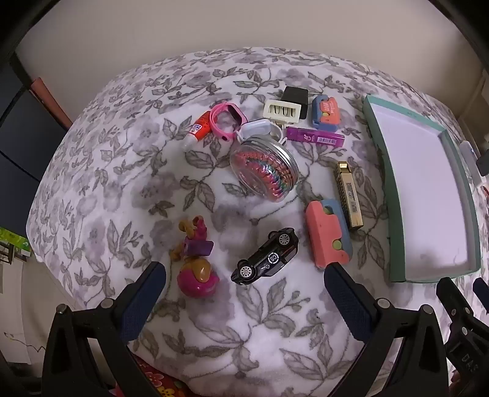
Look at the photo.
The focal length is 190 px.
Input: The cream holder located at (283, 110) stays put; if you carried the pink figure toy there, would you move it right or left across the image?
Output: right
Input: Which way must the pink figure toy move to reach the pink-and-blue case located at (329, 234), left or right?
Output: right
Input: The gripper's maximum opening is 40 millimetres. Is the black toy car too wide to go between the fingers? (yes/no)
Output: no
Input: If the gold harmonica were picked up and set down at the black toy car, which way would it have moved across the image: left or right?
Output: left
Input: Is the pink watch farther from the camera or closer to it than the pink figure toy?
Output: farther
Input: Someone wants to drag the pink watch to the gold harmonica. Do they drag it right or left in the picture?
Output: right
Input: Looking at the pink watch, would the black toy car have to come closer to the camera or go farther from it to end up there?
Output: farther
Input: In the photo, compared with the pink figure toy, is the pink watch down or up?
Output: up
